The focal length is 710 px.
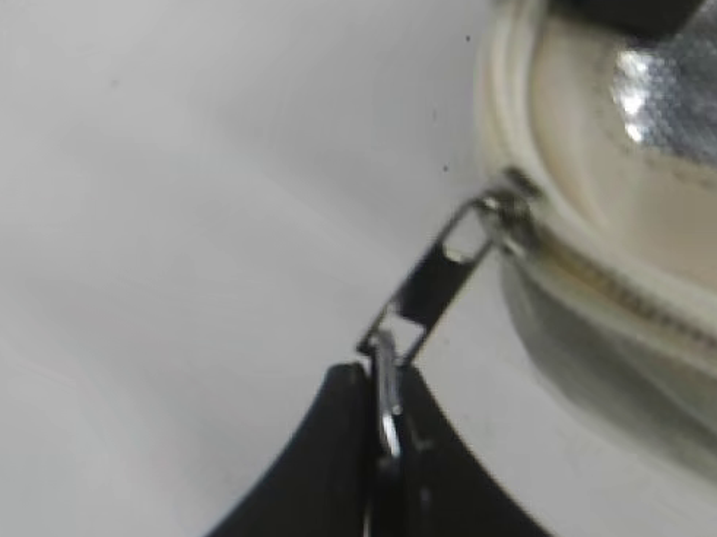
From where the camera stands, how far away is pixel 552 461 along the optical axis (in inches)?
8.12

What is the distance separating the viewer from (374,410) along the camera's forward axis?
0.344 feet

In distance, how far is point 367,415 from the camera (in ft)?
0.33

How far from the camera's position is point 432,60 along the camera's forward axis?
0.831 ft

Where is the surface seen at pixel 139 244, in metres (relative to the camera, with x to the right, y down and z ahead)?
(-0.081, -0.009, 0.267)

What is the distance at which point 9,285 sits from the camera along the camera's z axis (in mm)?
277

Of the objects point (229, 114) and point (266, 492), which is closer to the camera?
point (266, 492)

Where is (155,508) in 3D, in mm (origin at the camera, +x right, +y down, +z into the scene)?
(-65, 77, 238)

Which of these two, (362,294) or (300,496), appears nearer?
(300,496)

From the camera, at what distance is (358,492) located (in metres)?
0.09

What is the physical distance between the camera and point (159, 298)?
0.848 ft

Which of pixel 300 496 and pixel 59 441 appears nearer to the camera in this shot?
pixel 300 496

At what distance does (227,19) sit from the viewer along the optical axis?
28.4 cm

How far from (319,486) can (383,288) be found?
0.15 meters

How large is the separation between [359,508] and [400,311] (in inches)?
5.62

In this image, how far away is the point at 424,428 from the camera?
0.10 meters

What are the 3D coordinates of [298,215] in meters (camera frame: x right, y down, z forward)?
(-0.021, -0.019, 0.252)

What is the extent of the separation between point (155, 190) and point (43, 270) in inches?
2.08

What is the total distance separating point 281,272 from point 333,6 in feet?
0.35

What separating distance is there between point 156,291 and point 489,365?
0.12 metres
